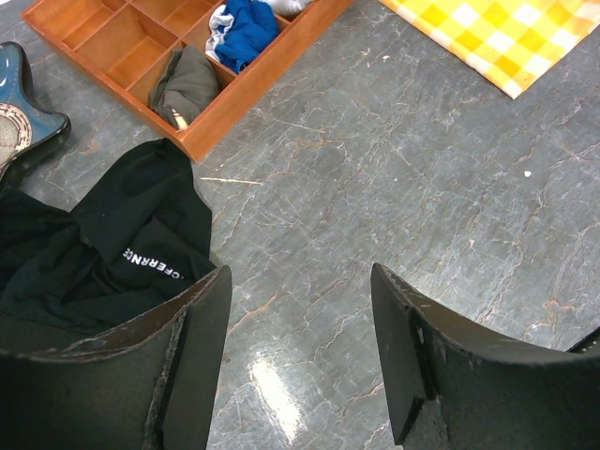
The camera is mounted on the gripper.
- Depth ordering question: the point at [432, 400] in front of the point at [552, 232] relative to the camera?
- yes
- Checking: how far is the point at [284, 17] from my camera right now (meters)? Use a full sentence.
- The camera is separated from the point at [284, 17] by 0.415 m.
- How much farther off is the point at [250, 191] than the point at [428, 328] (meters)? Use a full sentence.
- From the camera, the point at [250, 191] is more distant than the point at [428, 328] by 0.302 m.
